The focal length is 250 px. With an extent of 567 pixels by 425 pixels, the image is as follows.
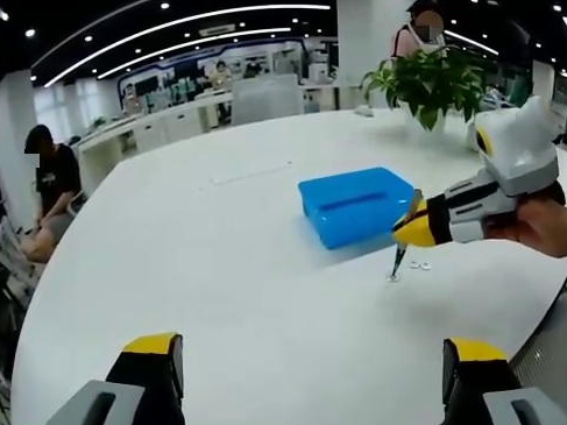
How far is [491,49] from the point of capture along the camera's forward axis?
2.86 m

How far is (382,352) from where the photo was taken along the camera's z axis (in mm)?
202

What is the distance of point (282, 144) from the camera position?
2.431ft

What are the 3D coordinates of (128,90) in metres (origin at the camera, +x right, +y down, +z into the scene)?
(-3.183, -2.412, 3.769)

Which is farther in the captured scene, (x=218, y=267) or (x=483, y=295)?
(x=218, y=267)

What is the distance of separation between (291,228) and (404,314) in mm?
218

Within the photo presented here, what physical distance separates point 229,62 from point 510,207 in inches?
216.47

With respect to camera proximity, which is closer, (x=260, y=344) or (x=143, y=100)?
(x=260, y=344)

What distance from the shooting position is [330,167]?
567 millimetres

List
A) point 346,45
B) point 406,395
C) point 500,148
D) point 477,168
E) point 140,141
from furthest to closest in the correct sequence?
point 346,45 → point 140,141 → point 477,168 → point 406,395 → point 500,148

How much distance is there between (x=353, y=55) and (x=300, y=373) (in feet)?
10.56

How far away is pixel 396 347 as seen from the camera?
203 mm

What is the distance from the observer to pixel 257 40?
4.25 m

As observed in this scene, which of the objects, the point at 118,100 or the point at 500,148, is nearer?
the point at 500,148

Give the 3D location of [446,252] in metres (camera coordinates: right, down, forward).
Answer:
(0.232, 0.057, 0.294)

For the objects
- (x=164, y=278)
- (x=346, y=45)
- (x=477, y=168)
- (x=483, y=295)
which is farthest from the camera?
(x=346, y=45)

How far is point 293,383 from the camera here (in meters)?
0.19

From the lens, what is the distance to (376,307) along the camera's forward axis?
248mm

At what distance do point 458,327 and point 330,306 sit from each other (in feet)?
0.50

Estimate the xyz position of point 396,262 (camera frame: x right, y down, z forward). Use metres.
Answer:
(0.130, 0.059, 0.260)

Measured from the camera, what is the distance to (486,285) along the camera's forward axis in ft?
0.75

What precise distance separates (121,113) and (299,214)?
19.076 ft

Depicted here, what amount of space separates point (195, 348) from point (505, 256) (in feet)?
1.47
